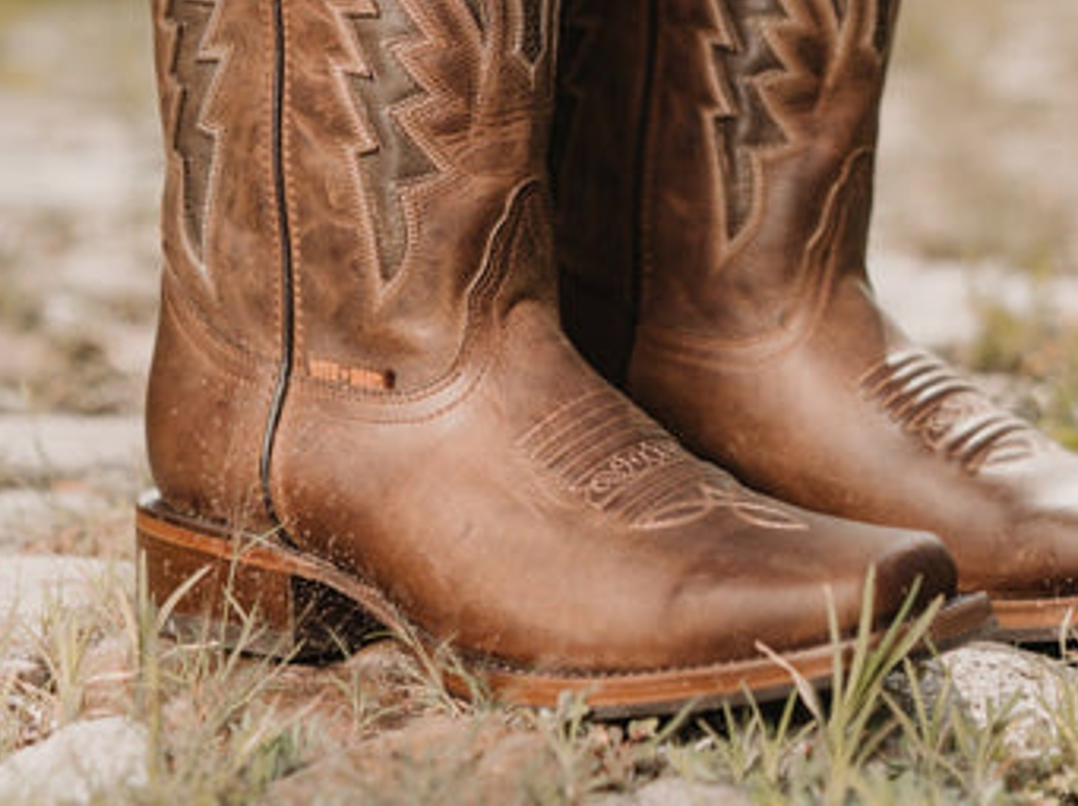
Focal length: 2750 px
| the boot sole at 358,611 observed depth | 905 mm. |
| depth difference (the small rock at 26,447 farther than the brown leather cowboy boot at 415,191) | 228 mm. |
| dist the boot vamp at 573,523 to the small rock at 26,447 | 352 mm. |
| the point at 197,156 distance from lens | 932 mm. |
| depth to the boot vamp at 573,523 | 861 mm. |
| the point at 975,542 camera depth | 928 mm. |
